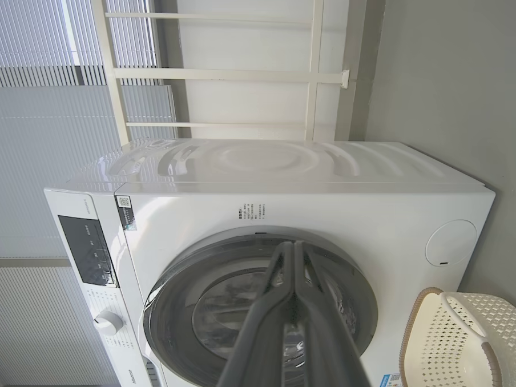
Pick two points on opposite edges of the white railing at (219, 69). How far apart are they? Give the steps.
Physical size ≈ 80.9 cm
Edge pixels: (105, 72), (318, 67)
Size in pixels = √((318 − 105)² + (72 − 67)²) = 213 px
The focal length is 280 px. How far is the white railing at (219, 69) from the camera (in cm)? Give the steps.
Distance = focal length × physical size ÷ size in pixels = 280 × 80.9 ÷ 213 = 106.3 cm
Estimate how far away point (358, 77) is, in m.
1.062
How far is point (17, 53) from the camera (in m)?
1.087
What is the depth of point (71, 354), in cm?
178.2
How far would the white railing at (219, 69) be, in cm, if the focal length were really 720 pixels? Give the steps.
Distance = focal length × physical size ÷ size in pixels = 720 × 80.9 ÷ 213 = 273.5 cm
